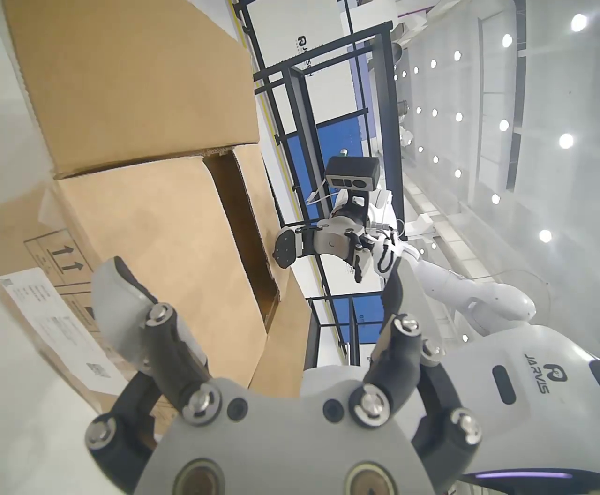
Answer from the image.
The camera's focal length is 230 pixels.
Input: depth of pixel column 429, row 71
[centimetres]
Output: 440.2
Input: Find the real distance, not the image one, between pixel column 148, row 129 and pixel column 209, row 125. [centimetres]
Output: 8.1
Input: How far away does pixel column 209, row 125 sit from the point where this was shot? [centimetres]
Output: 21.0
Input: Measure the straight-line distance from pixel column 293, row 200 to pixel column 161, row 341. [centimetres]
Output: 335.7
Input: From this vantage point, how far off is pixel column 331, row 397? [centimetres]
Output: 6.0
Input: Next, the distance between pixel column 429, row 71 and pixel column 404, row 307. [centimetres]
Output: 644.1
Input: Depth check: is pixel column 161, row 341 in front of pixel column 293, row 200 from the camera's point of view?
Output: yes
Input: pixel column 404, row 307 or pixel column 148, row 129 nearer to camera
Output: pixel column 404, row 307
